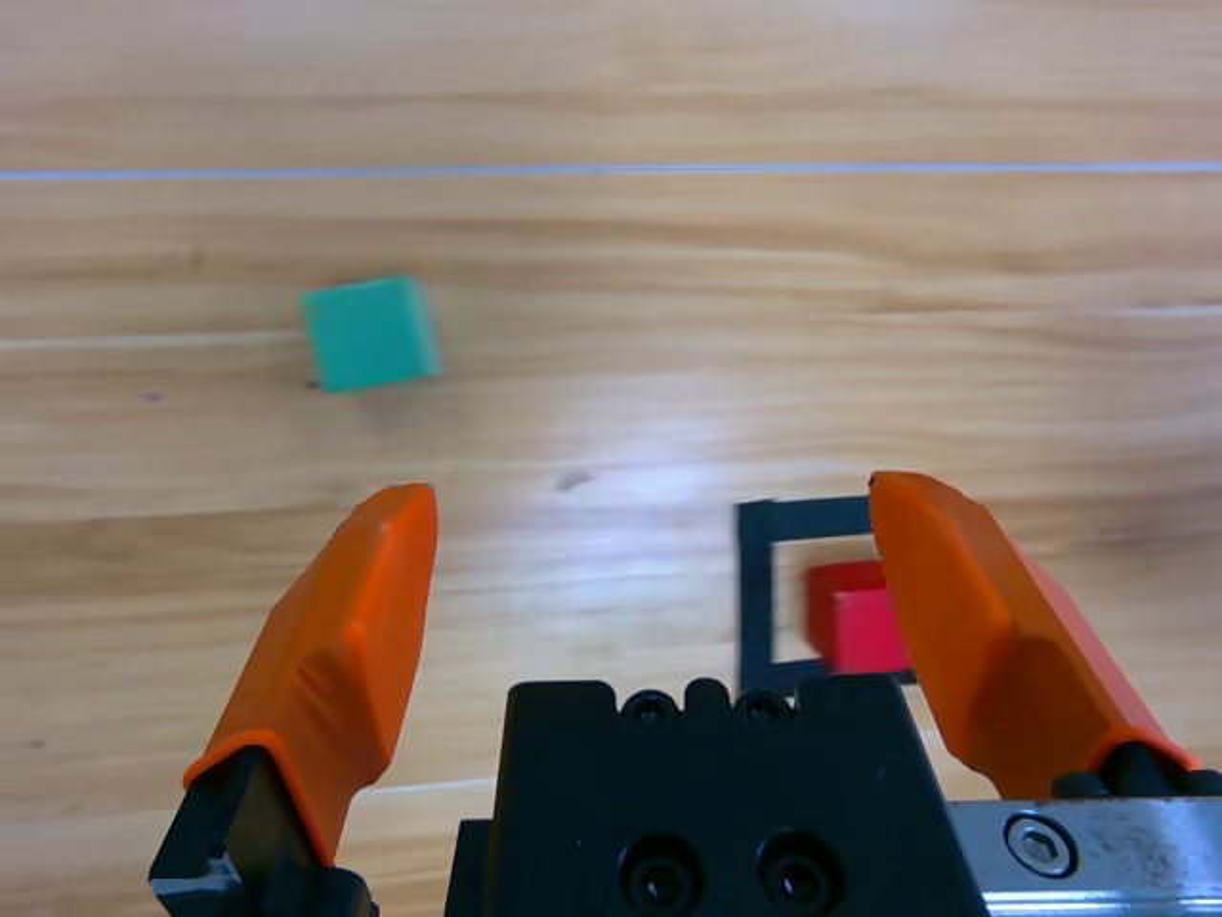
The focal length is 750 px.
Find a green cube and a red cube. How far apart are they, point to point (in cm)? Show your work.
Green cube: pixel (371, 329), depth ≈ 28.9 cm
Red cube: pixel (854, 635), depth ≈ 33.5 cm
Difference across the image ≈ 23.9 cm
Depth difference = 33.5 - 28.9 = 4.6 cm
Total distance = sqrt(difference across the image^2 + depth difference^2) = sqrt(23.9^2 + 4.6^2) = 24.3 cm
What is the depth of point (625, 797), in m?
0.069
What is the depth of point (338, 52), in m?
0.310
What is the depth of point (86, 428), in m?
0.320
